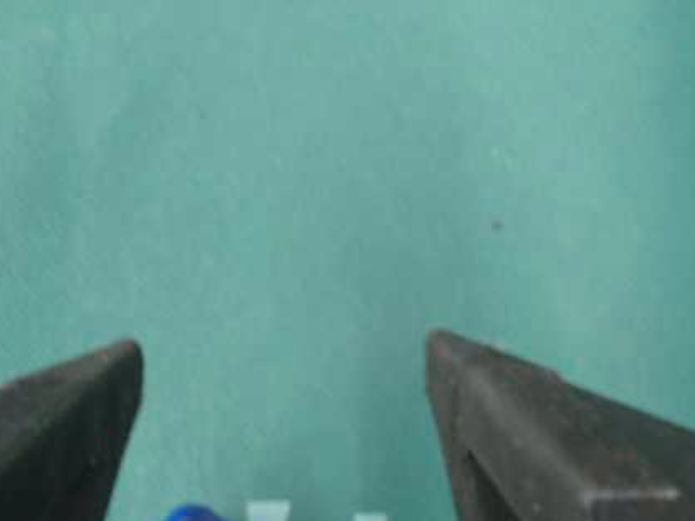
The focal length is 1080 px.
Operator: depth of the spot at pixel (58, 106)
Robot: 23.9 cm
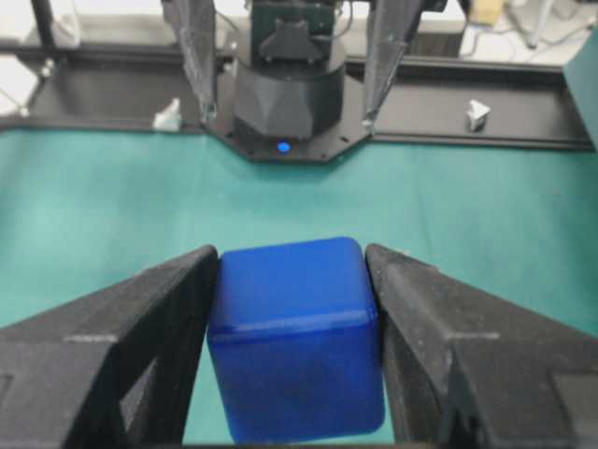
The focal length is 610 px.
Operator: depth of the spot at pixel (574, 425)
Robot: 7.9 cm
